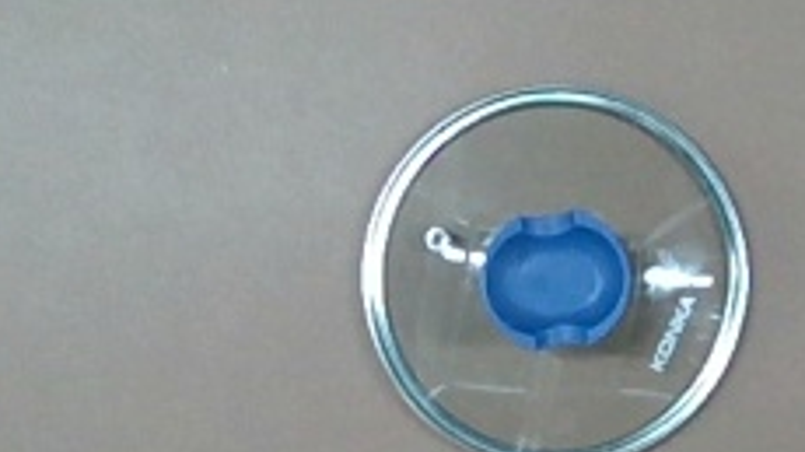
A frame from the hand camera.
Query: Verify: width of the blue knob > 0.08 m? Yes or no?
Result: no
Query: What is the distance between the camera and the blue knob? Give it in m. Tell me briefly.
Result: Roughly 0.565 m from the viewpoint.
